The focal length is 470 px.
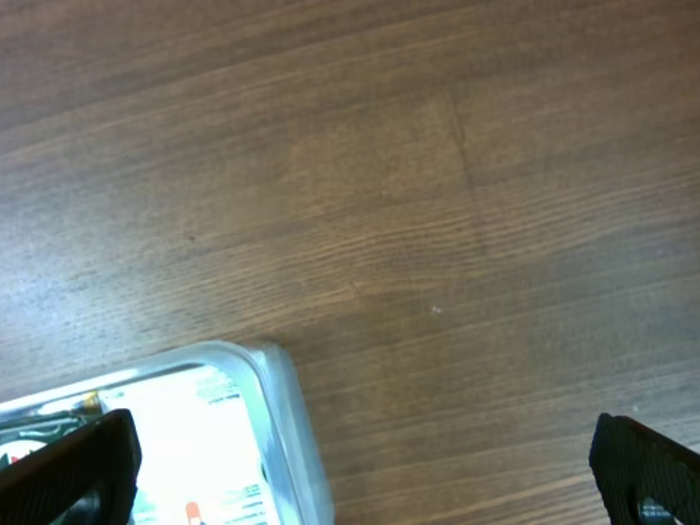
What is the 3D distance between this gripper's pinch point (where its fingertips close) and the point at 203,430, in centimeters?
14.8

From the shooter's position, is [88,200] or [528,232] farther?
[88,200]

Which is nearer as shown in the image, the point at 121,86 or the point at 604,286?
the point at 604,286

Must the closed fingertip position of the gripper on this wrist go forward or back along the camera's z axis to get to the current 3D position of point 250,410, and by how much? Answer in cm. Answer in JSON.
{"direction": "forward", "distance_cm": 7.2}

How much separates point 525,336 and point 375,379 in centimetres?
8.5

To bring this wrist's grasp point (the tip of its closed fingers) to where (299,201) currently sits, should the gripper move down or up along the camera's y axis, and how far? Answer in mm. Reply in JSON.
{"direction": "up", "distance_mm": 68}

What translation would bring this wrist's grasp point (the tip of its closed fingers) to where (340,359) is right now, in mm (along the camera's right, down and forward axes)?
(-10, 19, 166)

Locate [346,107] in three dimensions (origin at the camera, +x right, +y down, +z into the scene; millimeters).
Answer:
(-2, -87, 266)

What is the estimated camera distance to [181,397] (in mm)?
220

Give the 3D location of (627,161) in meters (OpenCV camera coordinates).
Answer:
(0.154, -0.056, 0.252)

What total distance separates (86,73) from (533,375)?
0.999ft

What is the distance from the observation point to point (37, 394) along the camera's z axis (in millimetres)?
273

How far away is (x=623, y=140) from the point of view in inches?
9.96

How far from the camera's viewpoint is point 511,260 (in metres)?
0.255

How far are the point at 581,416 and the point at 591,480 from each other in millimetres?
35

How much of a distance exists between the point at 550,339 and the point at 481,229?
7.0cm

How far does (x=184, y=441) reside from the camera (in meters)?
0.218

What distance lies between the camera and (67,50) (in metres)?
0.280

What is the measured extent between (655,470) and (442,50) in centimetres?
24.4

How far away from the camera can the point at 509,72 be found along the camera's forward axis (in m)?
0.259

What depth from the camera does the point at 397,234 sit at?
0.856 feet

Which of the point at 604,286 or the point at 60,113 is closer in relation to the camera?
the point at 604,286

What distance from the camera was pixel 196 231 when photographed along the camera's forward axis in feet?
0.886

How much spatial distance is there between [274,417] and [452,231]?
0.142m

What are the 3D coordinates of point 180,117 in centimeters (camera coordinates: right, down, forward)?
(-9.6, -8.2, 27.3)
